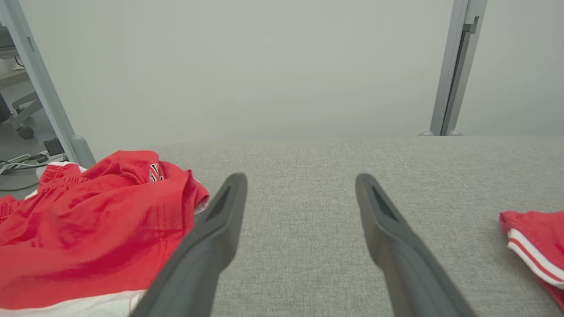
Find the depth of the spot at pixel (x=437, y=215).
~0.243 metres
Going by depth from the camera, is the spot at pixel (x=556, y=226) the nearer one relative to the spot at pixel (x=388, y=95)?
yes
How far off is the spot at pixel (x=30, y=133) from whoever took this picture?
~1.458 metres
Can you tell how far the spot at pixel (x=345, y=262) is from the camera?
~0.214 metres
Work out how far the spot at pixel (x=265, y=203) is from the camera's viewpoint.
~0.289 metres
